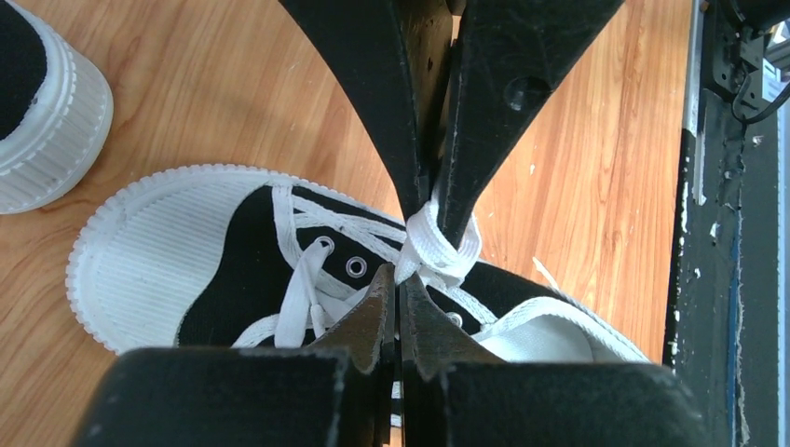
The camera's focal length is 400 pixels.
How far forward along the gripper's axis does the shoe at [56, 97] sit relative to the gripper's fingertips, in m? Approximately 0.037 m.
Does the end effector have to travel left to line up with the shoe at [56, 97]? Yes.
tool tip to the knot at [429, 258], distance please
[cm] Approximately 3.6 cm.
